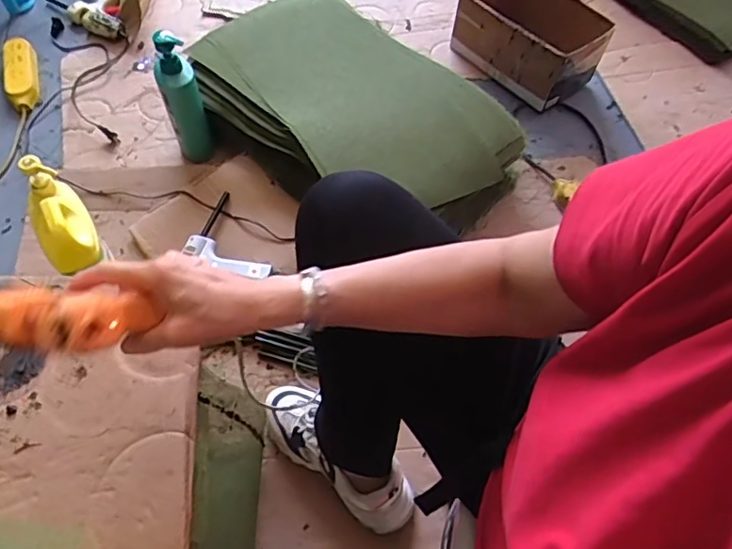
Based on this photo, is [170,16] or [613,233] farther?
[170,16]

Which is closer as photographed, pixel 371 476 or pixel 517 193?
pixel 371 476

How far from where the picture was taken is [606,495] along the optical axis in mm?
296

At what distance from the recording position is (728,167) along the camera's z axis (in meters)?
0.258

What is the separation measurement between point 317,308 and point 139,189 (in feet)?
2.391

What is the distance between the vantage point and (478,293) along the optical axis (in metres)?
0.448

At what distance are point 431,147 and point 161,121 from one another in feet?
1.842

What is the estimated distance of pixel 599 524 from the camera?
0.297 meters

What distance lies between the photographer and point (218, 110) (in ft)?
3.452

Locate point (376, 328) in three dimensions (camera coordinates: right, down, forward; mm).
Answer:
(8, 45, 478)

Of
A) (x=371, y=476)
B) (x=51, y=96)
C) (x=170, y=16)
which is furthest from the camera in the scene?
(x=170, y=16)

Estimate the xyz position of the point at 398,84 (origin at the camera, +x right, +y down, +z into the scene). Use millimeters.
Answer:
(58, -338, 1023)

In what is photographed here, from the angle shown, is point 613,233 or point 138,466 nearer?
point 613,233

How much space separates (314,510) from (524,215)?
651 millimetres

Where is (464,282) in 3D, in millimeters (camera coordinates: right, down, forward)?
(77, 6, 450)

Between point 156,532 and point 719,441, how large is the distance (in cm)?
43.0

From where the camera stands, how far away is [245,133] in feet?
3.400

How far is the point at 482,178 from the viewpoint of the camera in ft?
3.225

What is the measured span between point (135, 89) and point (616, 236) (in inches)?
44.85

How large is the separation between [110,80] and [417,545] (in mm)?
1082

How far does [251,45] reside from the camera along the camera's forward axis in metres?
1.090

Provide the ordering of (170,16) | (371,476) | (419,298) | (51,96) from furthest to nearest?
(170,16), (51,96), (371,476), (419,298)

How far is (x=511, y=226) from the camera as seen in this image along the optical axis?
1.084 meters
